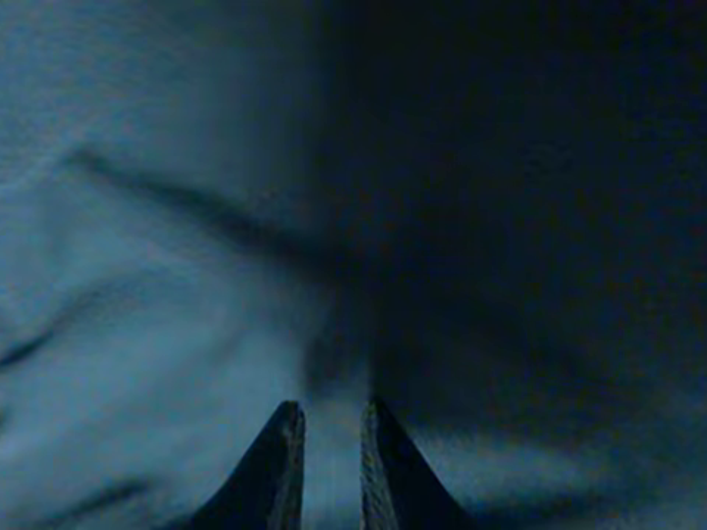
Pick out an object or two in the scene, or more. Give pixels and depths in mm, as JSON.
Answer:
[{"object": "cloth", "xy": [159, 295], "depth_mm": 104}]

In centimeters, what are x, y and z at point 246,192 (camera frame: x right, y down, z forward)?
(-2.1, -1.4, 9.1)

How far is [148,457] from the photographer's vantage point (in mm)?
122

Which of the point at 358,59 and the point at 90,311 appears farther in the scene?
the point at 90,311

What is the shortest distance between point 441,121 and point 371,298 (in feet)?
0.113

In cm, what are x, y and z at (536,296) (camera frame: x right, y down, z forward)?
(3.2, 0.5, 8.5)

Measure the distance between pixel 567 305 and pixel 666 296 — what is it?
15 mm

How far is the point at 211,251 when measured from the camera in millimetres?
97

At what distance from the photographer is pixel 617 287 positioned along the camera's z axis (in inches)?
3.18

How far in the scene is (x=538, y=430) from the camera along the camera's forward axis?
93 mm

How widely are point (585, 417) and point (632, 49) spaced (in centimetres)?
6.3

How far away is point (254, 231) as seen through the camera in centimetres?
9.3

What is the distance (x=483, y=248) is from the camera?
84mm

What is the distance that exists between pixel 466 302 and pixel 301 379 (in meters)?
0.039

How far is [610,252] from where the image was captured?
0.260 ft

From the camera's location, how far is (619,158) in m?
0.075

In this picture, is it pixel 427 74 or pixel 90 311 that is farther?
pixel 90 311
